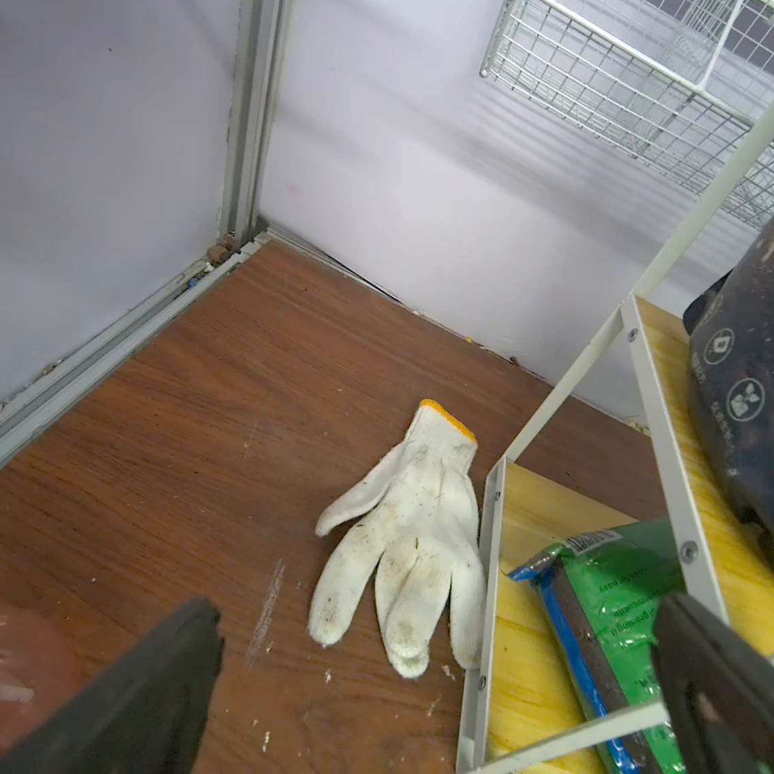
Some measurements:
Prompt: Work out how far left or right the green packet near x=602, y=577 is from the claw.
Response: Maybe 0.102 meters right.

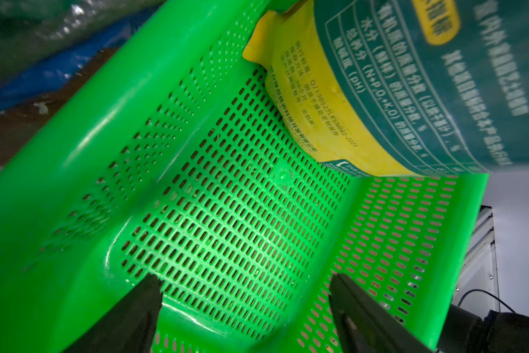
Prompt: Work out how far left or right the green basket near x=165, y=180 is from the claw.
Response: Maybe 0.062 meters left.

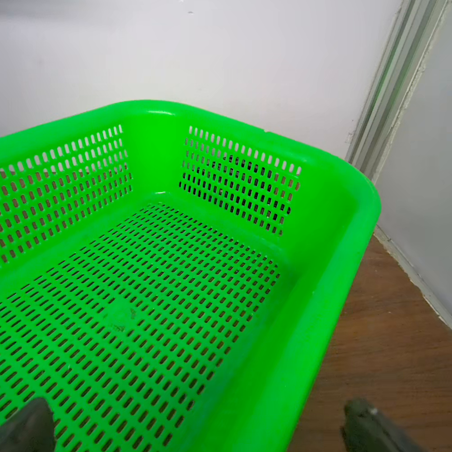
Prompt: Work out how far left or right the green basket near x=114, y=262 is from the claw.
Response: Maybe 0.077 meters left.

